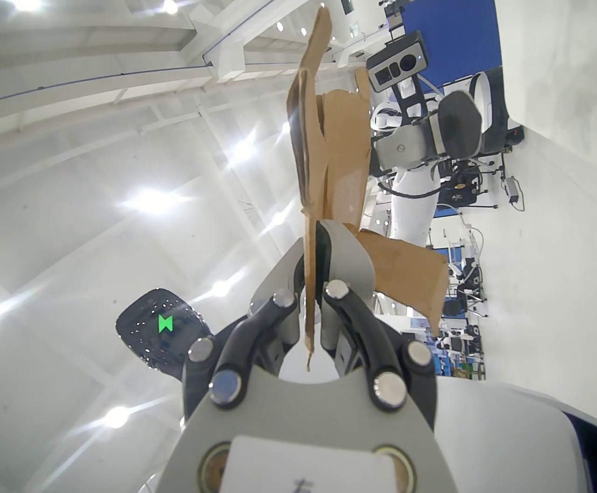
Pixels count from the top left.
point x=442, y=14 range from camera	91.2cm
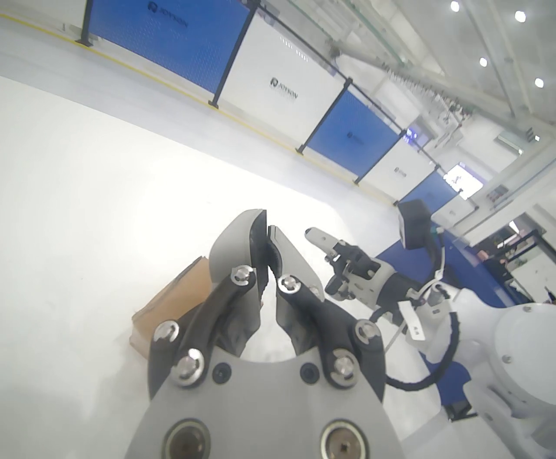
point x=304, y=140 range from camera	314.1cm
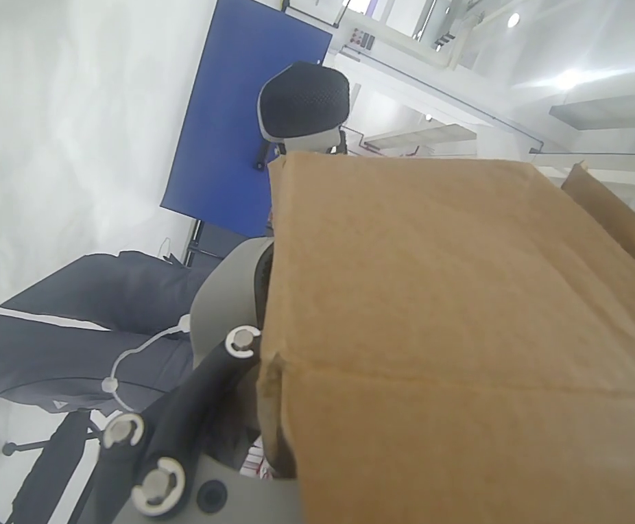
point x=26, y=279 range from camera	23.1cm
